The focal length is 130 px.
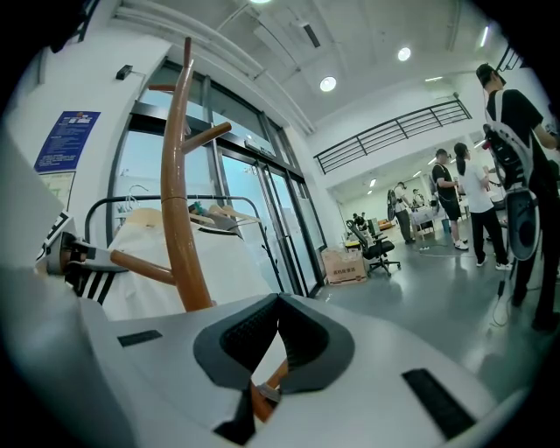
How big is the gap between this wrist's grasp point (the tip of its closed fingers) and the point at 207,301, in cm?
8.4

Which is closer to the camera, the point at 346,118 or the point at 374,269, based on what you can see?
the point at 374,269

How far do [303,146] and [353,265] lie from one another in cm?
352.9

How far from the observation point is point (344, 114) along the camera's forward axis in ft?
11.558

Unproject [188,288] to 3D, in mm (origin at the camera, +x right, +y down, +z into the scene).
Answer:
(-99, 67, 118)

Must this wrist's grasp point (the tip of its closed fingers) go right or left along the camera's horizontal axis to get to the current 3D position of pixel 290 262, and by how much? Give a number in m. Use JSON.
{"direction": "right", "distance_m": 0.153}

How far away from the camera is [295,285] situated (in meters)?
1.782

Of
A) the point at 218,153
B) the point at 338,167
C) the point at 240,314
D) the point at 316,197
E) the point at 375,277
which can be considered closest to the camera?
the point at 240,314

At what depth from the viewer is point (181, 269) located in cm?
11.9

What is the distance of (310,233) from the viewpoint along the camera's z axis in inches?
109.31

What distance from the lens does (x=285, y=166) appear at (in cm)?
260.7

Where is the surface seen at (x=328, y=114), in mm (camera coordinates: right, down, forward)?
(1693, -3966, 3697)

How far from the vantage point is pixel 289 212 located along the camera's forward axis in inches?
89.36

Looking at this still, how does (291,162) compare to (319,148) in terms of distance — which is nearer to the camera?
(291,162)

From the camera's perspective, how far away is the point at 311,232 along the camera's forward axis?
2.859 metres

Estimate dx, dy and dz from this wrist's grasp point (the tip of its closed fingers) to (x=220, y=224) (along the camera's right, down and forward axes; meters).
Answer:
(-0.273, -0.061, 0.483)

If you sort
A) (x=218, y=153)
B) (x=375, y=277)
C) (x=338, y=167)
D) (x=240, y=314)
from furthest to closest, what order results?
1. (x=338, y=167)
2. (x=375, y=277)
3. (x=218, y=153)
4. (x=240, y=314)

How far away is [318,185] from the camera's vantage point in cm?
345.5

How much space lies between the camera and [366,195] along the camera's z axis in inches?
179.44

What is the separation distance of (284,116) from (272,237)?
12.120 feet

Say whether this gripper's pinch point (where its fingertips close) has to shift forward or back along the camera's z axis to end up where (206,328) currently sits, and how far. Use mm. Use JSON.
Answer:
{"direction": "back", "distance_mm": 51}

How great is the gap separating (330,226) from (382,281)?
5.800 ft

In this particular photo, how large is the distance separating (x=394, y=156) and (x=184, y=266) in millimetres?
5130

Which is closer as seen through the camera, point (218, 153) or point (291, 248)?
point (218, 153)

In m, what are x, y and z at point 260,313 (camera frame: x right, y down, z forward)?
(-0.014, 0.059, 0.079)

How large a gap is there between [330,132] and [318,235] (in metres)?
3.696

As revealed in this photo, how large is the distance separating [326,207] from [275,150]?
1.924 meters
